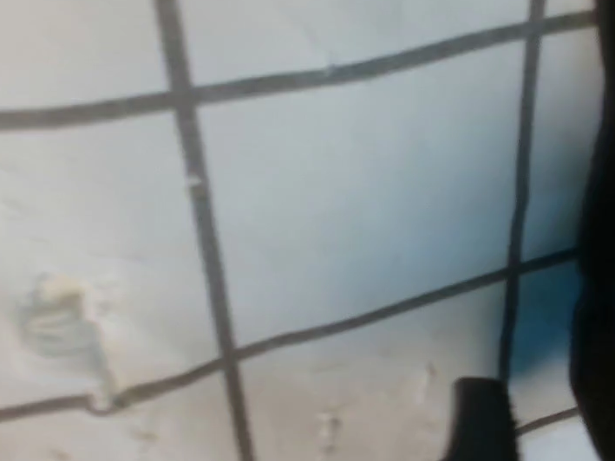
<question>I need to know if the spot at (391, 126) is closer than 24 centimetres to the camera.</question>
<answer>Yes.</answer>
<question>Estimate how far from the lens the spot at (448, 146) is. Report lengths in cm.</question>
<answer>10.4 centimetres.</answer>
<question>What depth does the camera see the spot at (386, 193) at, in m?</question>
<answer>0.105 metres.</answer>
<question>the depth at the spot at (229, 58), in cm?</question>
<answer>8.8 centimetres.</answer>
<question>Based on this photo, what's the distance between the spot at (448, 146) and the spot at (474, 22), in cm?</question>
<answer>1.7 centimetres.</answer>
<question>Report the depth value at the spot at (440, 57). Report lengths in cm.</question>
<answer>9.7 centimetres.</answer>
